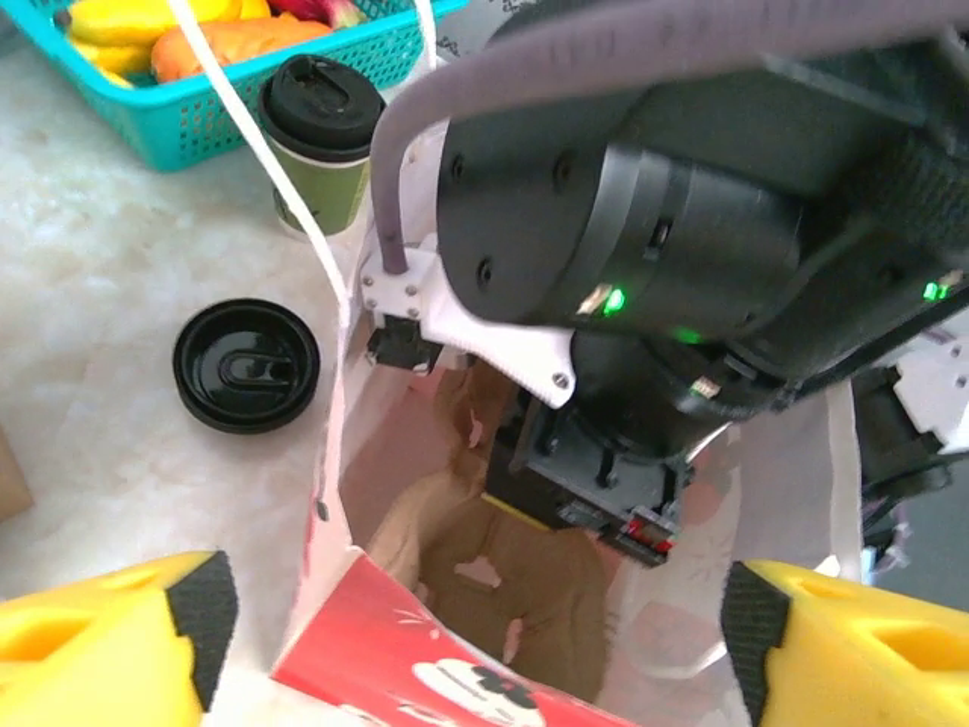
Is the loose black lid more than 18 cm wide, edge to edge?
no
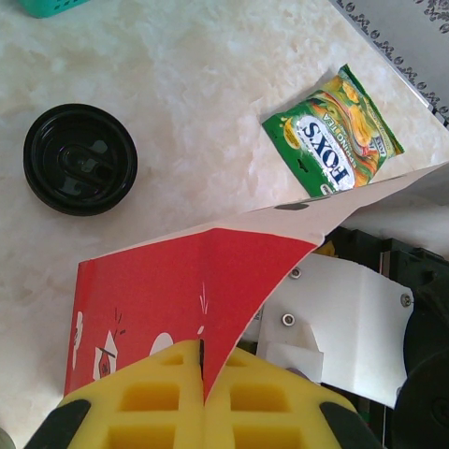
Is the loose lid more than 17 cm wide, edge to edge?
no
